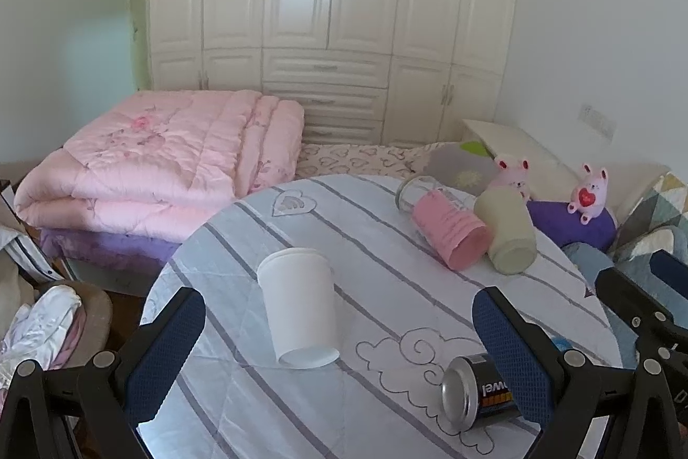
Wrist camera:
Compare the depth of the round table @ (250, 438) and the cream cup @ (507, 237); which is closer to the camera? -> The round table is the nearer one.
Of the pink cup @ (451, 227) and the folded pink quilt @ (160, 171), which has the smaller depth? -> The pink cup is nearer.
